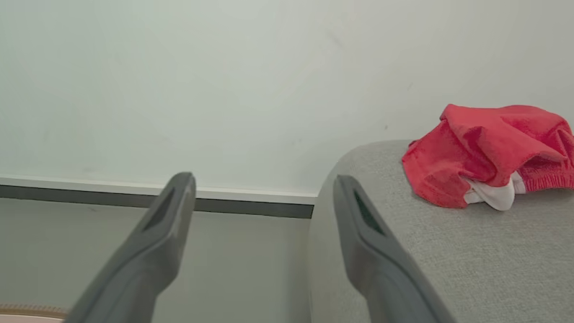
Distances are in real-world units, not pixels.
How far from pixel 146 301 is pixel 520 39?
80.2 cm

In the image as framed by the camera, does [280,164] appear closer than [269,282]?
No

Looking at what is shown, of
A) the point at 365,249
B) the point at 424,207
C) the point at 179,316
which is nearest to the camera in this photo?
the point at 365,249

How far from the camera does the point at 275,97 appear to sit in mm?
733

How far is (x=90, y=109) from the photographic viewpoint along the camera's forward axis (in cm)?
74.4

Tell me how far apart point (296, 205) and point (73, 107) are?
545 mm

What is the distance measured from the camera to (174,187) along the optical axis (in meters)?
0.100

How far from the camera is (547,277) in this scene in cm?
27.8

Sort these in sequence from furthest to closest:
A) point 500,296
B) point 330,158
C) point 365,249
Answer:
point 330,158, point 500,296, point 365,249

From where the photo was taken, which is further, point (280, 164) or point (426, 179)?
point (280, 164)

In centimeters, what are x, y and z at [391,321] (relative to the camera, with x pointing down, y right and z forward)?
(3.1, 2.0, 6.8)

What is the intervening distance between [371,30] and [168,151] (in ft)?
1.634

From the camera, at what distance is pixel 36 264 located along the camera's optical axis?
68.5 centimetres

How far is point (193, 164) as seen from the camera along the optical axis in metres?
0.809

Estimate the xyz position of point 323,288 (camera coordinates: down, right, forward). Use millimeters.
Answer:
(154, 43, 433)

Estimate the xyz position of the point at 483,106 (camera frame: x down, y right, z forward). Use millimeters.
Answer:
(-114, 401, 741)

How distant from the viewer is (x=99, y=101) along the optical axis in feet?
2.409

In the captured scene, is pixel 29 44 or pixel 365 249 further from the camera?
pixel 29 44

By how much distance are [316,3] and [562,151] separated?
0.462m

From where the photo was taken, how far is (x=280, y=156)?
80.2 cm

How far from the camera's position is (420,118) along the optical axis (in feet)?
2.482

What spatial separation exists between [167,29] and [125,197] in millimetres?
425

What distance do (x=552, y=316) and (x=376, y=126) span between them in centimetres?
54.7
